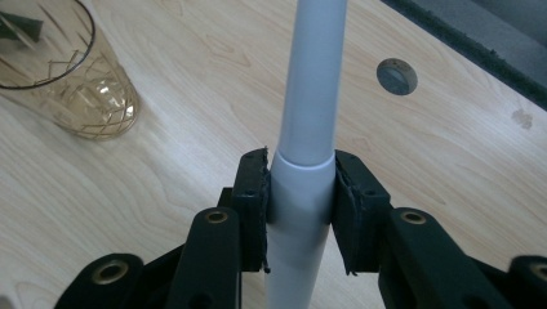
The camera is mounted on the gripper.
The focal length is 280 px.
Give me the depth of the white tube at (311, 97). about 7.6 centimetres
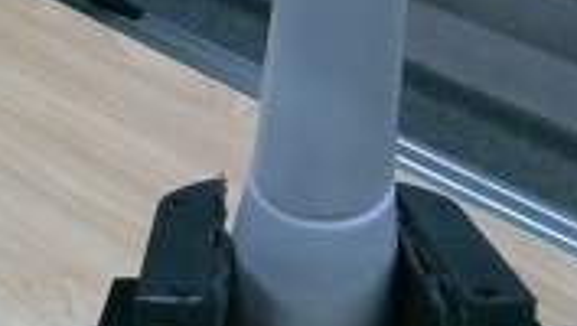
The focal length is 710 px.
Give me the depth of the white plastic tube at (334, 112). about 7.9 centimetres
